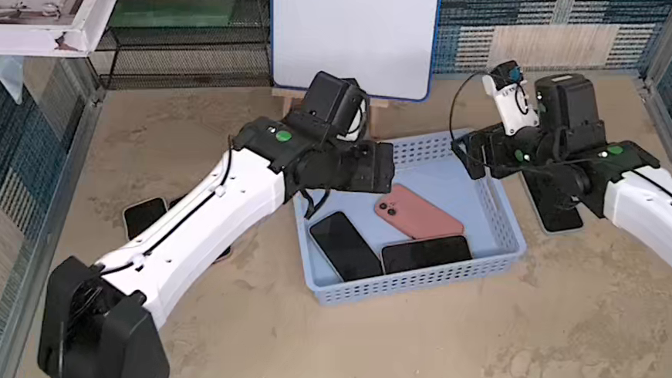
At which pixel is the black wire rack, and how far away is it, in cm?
(214, 35), 117.1 cm
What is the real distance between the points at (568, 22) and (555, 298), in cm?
55.7
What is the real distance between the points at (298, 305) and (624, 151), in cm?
53.5
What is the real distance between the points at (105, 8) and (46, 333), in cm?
47.1
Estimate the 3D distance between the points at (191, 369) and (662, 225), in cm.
66.6
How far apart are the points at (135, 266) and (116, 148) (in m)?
0.72
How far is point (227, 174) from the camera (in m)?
0.55
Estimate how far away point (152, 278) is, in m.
0.46
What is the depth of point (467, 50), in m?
1.22
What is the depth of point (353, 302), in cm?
91.0
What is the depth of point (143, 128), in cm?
115.2
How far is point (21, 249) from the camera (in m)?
1.00
